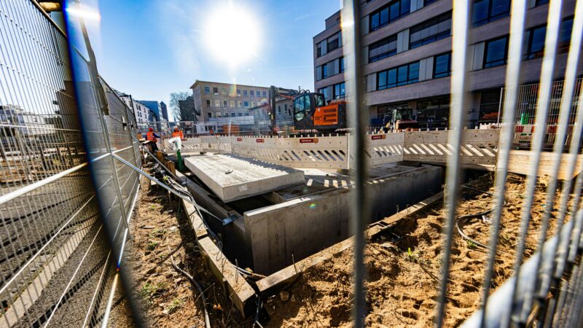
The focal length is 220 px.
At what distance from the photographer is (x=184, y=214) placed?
15.4ft

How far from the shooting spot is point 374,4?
22469 mm

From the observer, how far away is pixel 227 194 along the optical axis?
15.2 ft

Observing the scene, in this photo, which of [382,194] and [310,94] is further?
[310,94]

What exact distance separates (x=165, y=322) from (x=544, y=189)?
23.7 ft

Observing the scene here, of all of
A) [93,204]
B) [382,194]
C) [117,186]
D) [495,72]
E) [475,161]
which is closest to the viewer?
[93,204]

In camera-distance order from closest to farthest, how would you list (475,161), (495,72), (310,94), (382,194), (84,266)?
(84,266)
(382,194)
(475,161)
(310,94)
(495,72)

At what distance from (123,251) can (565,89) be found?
15.3ft

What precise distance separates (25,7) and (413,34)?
24.6 metres

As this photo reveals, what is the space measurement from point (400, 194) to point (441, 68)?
17.6 metres

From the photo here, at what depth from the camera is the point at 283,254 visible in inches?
171

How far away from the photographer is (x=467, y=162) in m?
7.54

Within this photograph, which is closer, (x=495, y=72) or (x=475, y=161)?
(x=475, y=161)

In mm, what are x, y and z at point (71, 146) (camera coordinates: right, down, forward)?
(-2513, -195, 2545)

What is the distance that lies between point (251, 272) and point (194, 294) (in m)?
0.70

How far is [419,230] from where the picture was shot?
3854 millimetres

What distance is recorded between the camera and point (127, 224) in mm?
3586

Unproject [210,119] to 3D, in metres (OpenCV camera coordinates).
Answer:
(-16.27, -8.97, 44.69)

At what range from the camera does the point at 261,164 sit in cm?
682

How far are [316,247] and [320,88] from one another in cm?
2771

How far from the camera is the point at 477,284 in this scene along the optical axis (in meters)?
2.56

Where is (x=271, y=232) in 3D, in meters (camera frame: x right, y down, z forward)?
(-0.37, 1.27, 4.11)
